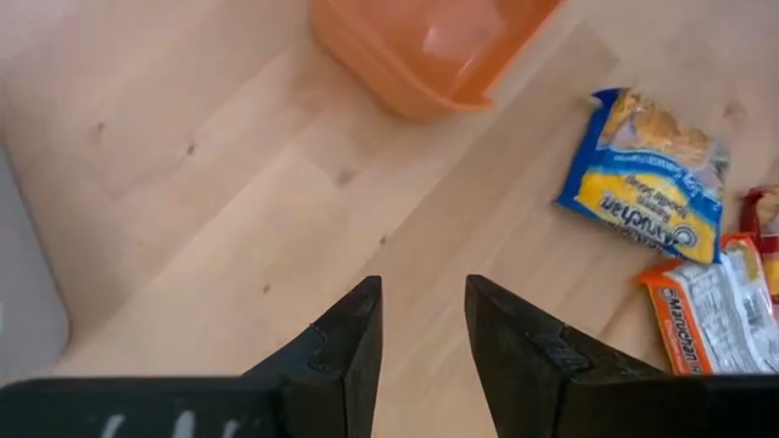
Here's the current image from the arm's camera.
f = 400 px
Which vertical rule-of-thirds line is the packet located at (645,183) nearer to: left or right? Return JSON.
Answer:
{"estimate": "right"}
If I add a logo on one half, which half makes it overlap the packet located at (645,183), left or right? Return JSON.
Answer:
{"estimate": "right"}
